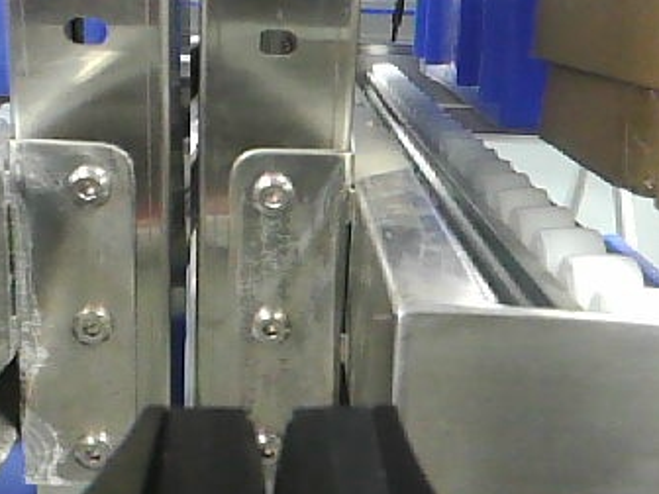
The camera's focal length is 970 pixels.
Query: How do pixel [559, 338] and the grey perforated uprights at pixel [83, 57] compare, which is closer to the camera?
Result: pixel [559, 338]
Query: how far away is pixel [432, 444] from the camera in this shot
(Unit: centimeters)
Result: approximately 19.1 centimeters
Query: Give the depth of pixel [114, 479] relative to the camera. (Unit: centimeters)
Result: approximately 9.6 centimeters
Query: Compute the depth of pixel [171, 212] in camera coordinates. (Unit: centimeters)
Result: approximately 31.2 centimeters
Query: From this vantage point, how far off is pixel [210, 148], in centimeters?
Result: approximately 29.8 centimeters
